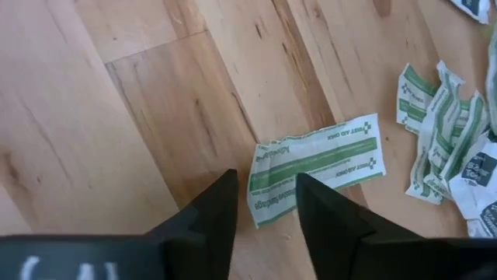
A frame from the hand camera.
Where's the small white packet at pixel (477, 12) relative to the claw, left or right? Easy: right.
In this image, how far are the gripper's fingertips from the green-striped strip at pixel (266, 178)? The fingertips are 0.6 centimetres from the green-striped strip at pixel (266, 178).
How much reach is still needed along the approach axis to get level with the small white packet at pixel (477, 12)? Approx. 9.1 centimetres.
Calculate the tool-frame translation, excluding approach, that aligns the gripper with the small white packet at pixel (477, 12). The alignment correction needed for the small white packet at pixel (477, 12) in the gripper frame is 14.1 centimetres right and 8.0 centimetres up.
